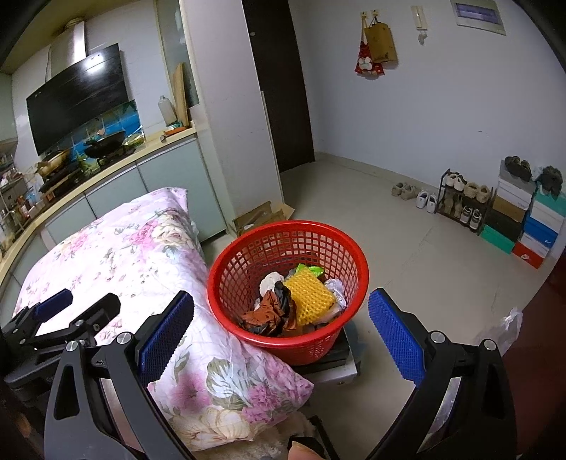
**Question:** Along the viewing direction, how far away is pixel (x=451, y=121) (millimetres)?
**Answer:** 1036 millimetres

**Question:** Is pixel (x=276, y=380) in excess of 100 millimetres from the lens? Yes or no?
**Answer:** Yes

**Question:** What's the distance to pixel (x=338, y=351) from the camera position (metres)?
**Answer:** 0.349 metres

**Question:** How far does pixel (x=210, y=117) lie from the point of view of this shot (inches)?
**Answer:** 34.0 inches

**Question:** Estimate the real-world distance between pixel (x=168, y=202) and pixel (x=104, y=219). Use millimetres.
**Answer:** 250 millimetres

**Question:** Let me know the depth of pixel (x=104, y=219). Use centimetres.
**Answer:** 49.2 centimetres

